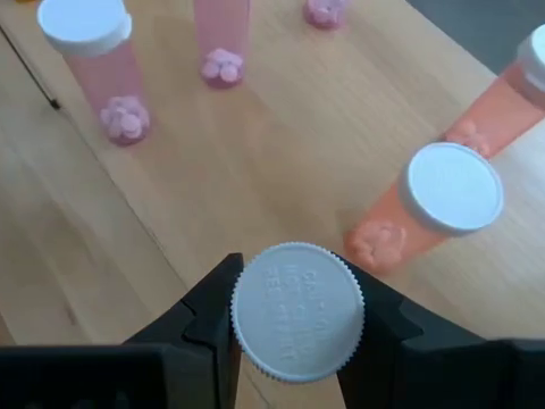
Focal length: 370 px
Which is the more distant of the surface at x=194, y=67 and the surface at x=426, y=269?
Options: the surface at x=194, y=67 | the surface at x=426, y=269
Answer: the surface at x=194, y=67
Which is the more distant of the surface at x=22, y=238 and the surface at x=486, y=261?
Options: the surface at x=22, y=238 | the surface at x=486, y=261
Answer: the surface at x=22, y=238
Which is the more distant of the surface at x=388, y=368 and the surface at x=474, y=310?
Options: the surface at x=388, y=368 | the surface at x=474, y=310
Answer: the surface at x=474, y=310
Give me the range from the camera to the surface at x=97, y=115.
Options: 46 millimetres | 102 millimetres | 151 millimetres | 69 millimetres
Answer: 151 millimetres
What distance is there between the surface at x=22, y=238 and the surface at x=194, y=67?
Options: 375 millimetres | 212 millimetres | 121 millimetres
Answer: 212 millimetres
